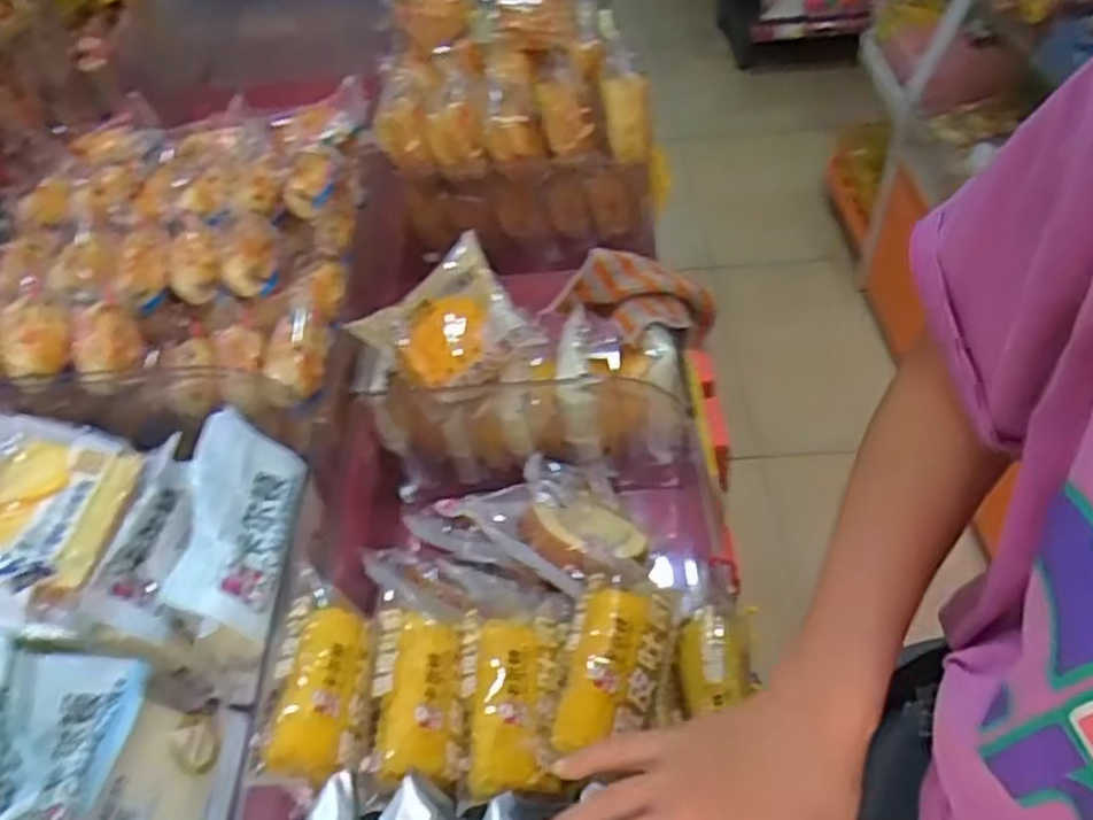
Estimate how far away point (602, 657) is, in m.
0.490
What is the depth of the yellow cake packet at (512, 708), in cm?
51.0
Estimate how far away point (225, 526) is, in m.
0.529
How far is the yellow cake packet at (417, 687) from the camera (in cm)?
50.5
